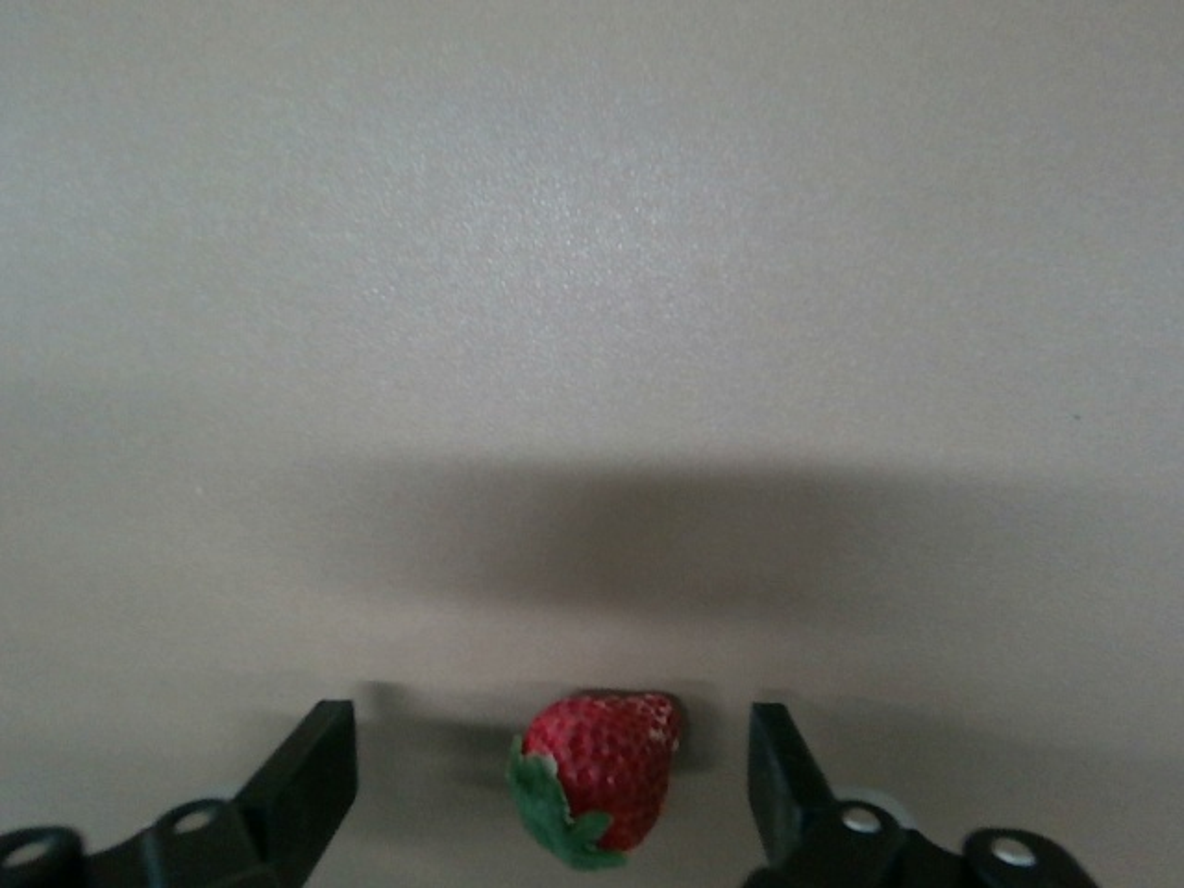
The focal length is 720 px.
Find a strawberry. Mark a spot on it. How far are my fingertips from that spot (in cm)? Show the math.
Where the fingertips would meet: pixel (552, 723), depth ≈ 16.4 cm
Strawberry: pixel (589, 766), depth ≈ 13.7 cm
Ahead = object depth - fingertip depth = 13.7 - 16.4 = -2.7 cm
Right of the fingertips ≈ 0.9 cm
Down from the fingertips ≈ -0.2 cm
Distance = √(ahead² + right² + down²) = √((-2.7)² + 0.9² + (-0.2)²) = 2.9 cm
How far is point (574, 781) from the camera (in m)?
0.136
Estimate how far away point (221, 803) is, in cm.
11.0
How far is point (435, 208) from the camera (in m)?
0.148
